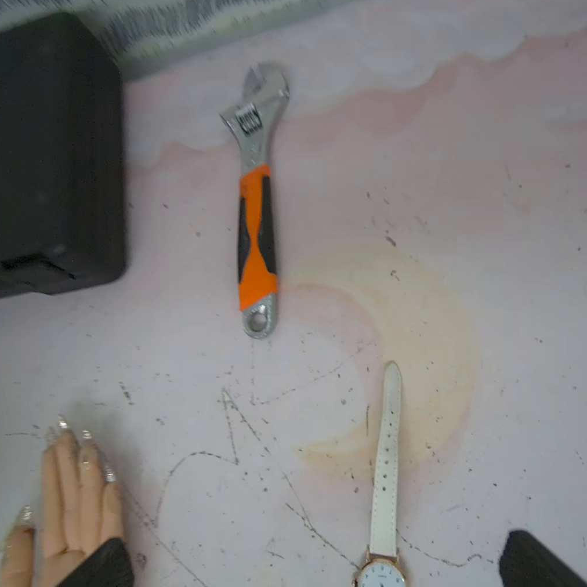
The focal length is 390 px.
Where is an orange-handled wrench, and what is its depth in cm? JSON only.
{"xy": [250, 117], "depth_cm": 30.2}
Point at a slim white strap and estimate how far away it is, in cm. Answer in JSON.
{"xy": [385, 479], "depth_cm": 25.0}
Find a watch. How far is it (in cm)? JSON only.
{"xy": [381, 581], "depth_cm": 24.0}
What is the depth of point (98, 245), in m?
0.278
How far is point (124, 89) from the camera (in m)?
0.345
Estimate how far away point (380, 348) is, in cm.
26.5
